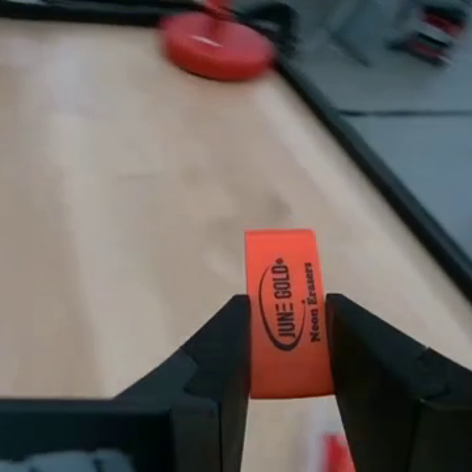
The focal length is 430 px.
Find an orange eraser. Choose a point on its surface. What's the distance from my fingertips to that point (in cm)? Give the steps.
Where the fingertips would meet: pixel (286, 310), depth ≈ 10.9 cm
Orange eraser: pixel (287, 308), depth ≈ 10.5 cm
Forward = object depth - fingertip depth = 10.5 - 10.9 = -0.4 cm
Right of the fingertips ≈ 0.0 cm
Down from the fingertips ≈ -0.1 cm
Total distance = √(forward² + right² + down²) = √((-0.4)² + 0.0² + (-0.1)²) = 0.4 cm
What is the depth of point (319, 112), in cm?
51.5
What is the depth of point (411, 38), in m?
3.31
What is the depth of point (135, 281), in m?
0.30
